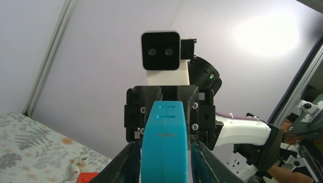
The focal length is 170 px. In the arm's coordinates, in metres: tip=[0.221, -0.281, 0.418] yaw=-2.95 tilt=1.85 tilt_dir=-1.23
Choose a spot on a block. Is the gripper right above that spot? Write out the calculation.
Block: pixel (166, 134)
Spot straight below the gripper: (165, 150)
Offset right in the image: about -0.008 m
Offset up in the image: about -0.028 m (measured parallel to the ground, though from here the point appears above the landing spot)
Image right, in the arm's axes = (cos(yaw), sin(yaw)) = (cos(-2.95), sin(-2.95)) = (-0.982, -0.190)
Image up, in the arm's axes = (-sin(yaw), cos(yaw)) = (0.190, -0.982)
Move = offset right * image right + offset up * image up = -0.008 * (-0.982, -0.190) + (-0.028) * (0.190, -0.982) = (0.003, 0.029) m
Target = tip + move = (0.221, -0.281) + (0.003, 0.029) = (0.224, -0.252) m
Length of the move = sqrt(0.003^2 + 0.029^2) = 0.029 m
Lined up (within 0.02 m)? 0.029 >= 0.02, so no
